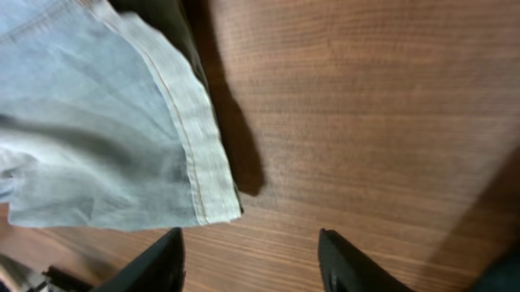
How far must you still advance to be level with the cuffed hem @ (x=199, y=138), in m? About 0.090 m
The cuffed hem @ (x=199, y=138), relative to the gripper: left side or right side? Left
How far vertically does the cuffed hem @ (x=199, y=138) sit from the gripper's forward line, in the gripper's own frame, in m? 0.002 m up
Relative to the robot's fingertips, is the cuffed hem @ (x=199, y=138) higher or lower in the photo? Higher
